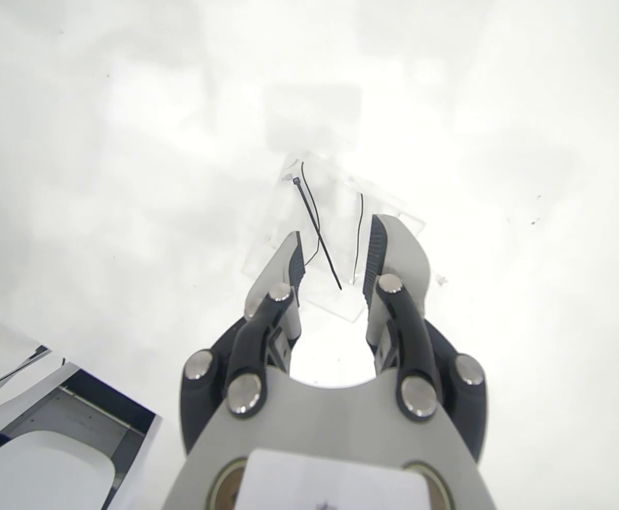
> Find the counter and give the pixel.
(139, 131)
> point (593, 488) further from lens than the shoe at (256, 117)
not visible
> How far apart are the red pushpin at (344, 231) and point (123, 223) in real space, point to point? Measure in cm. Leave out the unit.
red pushpin not found
